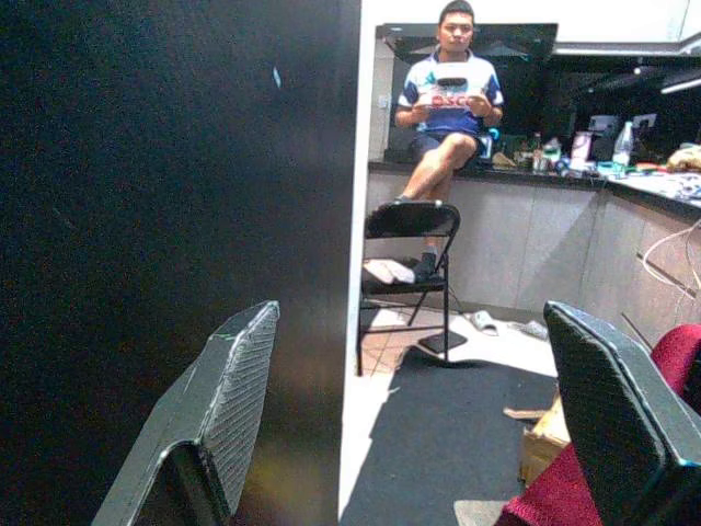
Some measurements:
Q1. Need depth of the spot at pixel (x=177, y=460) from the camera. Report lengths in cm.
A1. 6.7 cm

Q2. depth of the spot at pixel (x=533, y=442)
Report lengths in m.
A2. 1.169 m

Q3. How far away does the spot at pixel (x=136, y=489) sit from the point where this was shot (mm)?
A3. 63 mm

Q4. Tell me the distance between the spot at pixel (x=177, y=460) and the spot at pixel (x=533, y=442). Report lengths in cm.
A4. 128.4 cm

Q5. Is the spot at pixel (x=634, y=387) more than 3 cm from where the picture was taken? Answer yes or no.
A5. Yes

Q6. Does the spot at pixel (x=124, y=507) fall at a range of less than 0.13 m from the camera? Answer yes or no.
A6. Yes

